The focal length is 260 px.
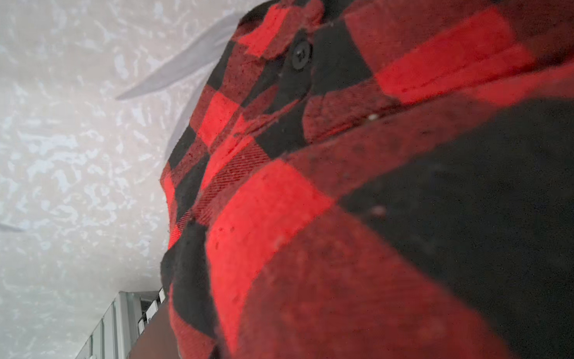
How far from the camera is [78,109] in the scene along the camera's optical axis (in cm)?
22.4

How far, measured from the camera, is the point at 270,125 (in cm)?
11.0

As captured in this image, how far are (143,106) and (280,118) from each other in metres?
0.208

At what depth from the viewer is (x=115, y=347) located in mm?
283

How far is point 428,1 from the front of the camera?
0.085 meters

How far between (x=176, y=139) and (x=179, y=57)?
7.9cm

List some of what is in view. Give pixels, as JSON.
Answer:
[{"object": "check cloth", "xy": [384, 195]}]

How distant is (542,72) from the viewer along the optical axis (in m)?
0.067

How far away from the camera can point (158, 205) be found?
0.997 feet

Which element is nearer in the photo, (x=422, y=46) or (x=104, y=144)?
(x=422, y=46)

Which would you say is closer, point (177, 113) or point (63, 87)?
point (63, 87)

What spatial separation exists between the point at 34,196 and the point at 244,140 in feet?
0.841

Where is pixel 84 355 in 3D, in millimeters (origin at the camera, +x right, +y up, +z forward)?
(-270, -220, 318)

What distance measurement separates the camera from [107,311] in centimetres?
32.3

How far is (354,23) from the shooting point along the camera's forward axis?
0.100m

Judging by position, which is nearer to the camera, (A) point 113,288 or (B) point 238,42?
(B) point 238,42

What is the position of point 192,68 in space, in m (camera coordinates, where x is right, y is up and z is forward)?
(-0.097, 0.106, 0.262)

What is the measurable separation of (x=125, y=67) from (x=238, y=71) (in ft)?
0.403
